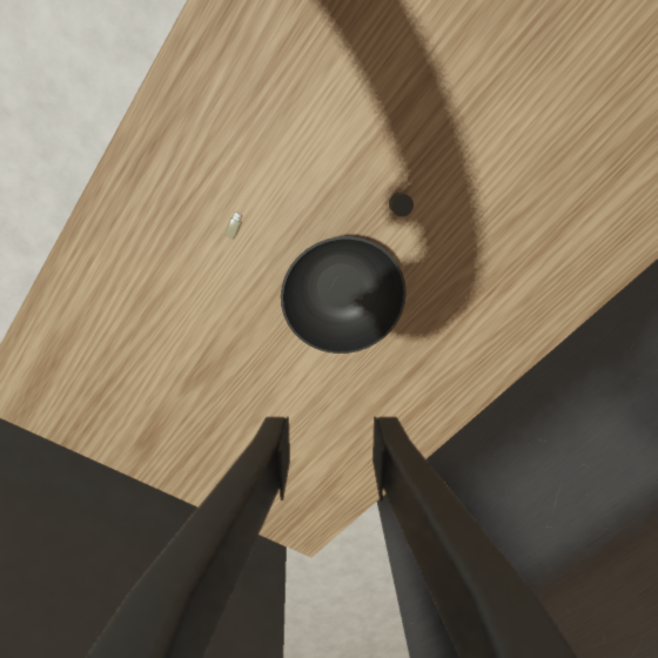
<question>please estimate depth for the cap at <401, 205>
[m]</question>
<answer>approximately 0.419 metres</answer>
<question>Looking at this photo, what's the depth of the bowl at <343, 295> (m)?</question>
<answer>approximately 0.475 metres</answer>
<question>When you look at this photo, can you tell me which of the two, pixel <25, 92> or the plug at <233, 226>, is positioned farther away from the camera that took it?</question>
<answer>pixel <25, 92></answer>
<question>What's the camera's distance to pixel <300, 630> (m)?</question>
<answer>approximately 1.925 metres</answer>
